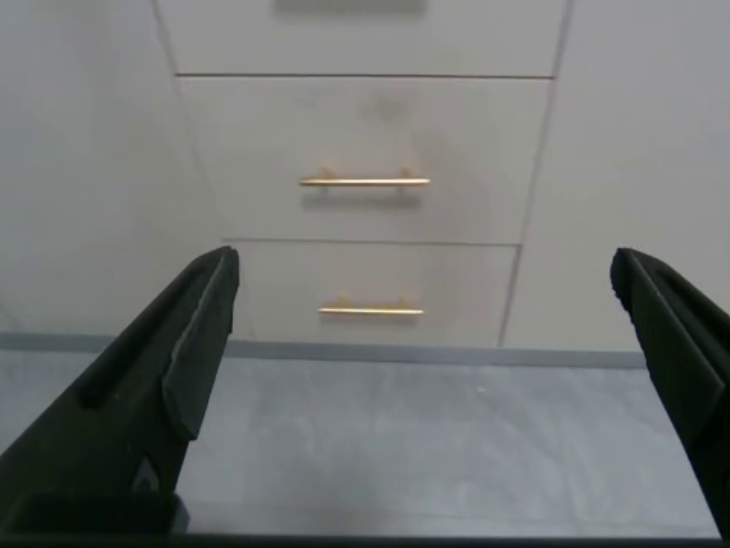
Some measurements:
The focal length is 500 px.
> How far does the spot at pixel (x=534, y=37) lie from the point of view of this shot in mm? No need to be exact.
approximately 487 mm
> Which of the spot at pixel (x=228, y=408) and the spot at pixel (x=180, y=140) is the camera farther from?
the spot at pixel (x=228, y=408)
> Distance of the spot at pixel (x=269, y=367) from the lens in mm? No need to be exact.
approximately 905 mm
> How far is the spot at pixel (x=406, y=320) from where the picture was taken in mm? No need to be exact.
approximately 804 mm
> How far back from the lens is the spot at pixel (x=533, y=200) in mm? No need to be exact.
approximately 621 mm
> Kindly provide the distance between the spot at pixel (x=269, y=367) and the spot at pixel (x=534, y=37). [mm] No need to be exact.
approximately 670 mm
